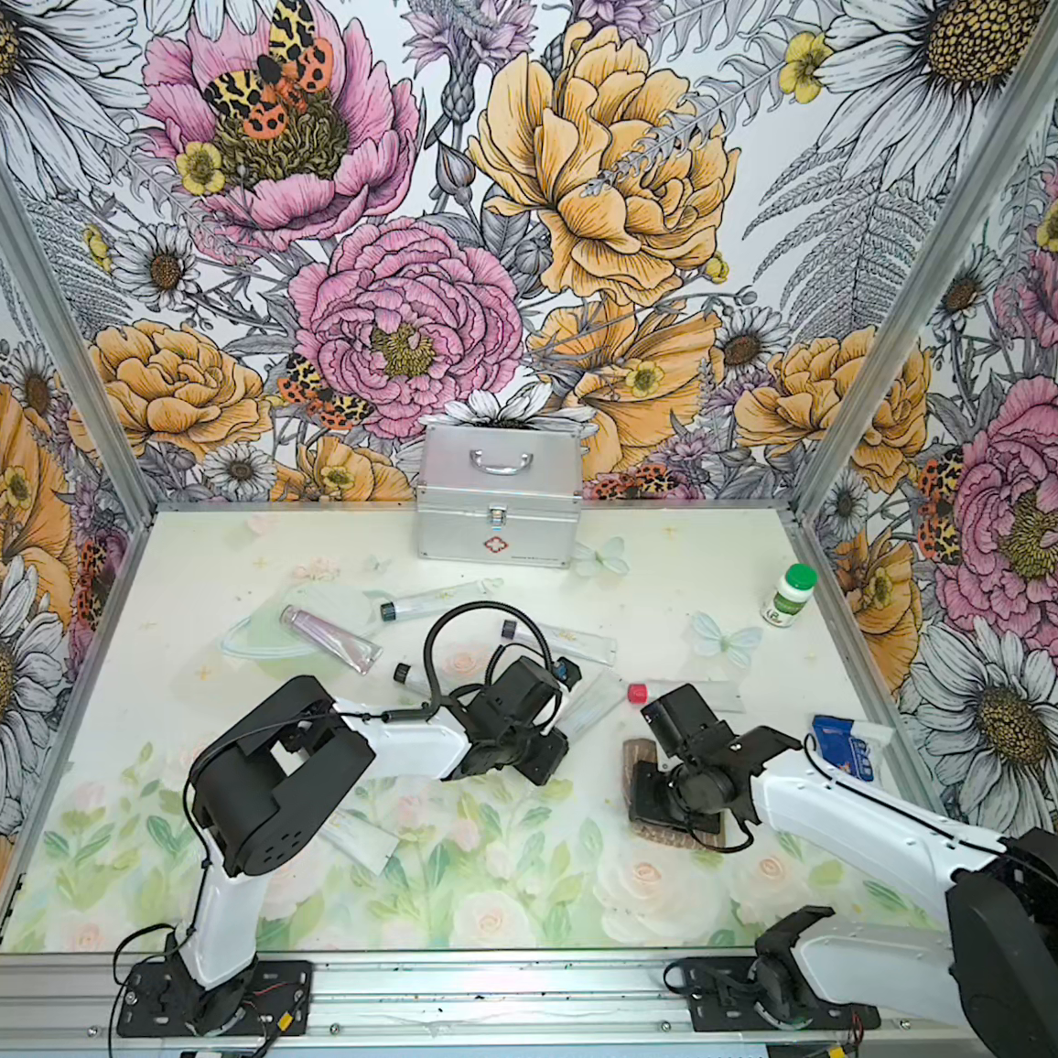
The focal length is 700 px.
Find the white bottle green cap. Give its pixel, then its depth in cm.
(793, 589), 101.1 cm
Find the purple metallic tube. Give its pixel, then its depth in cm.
(349, 649), 104.0 cm
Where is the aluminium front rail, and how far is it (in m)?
(360, 1000), 0.770 m
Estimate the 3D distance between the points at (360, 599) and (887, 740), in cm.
77.1
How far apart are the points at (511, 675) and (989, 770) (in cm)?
62.8
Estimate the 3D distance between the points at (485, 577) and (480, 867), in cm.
45.6
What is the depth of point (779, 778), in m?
0.59
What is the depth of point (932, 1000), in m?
0.51
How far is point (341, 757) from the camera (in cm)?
51.0
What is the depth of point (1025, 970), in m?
0.41
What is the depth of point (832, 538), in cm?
121.1
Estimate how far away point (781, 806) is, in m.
0.59
